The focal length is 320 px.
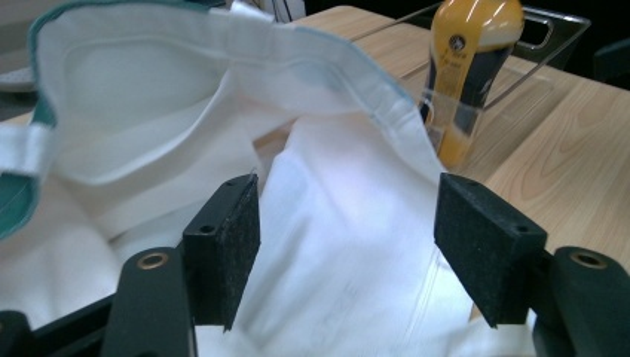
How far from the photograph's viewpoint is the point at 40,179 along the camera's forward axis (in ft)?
0.499

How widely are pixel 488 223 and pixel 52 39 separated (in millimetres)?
212

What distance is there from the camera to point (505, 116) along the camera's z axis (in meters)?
0.360

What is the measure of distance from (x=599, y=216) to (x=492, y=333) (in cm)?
16.0

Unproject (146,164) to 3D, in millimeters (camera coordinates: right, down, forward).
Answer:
(-127, -11, 241)

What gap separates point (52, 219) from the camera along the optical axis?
0.668 feet

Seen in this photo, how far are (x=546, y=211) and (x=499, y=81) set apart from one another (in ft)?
0.726

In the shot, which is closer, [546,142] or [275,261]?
[275,261]

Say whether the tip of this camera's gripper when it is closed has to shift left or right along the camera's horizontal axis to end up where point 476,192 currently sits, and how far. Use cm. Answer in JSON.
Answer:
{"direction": "right", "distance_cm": 3.3}

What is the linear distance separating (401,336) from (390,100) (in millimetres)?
149

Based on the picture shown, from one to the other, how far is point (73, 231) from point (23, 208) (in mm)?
55

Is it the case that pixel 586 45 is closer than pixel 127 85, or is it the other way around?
pixel 127 85

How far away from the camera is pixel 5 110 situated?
1471 millimetres

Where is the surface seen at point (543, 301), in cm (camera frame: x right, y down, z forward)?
(4.6, 2.5, 6.4)

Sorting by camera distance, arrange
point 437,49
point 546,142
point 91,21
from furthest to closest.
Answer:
point 546,142 → point 437,49 → point 91,21

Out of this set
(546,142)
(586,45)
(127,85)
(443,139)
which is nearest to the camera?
(127,85)

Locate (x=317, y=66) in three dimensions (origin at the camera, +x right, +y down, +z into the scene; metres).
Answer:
(0.001, -0.074, 0.212)

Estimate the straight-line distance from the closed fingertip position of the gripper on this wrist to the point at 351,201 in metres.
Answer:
0.110

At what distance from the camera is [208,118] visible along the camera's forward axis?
246 millimetres

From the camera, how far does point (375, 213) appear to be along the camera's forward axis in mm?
219

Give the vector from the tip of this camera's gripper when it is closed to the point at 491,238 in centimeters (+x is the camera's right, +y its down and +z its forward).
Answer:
(3.1, 0.6, -4.0)

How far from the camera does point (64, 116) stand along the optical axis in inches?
6.71

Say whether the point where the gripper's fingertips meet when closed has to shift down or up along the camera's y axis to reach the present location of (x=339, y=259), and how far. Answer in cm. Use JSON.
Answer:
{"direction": "down", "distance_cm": 4.2}

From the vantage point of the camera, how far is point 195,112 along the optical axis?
24.9cm

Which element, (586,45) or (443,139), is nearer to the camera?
(443,139)

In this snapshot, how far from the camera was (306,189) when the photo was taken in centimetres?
20.8

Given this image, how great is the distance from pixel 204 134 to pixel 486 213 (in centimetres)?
22.4
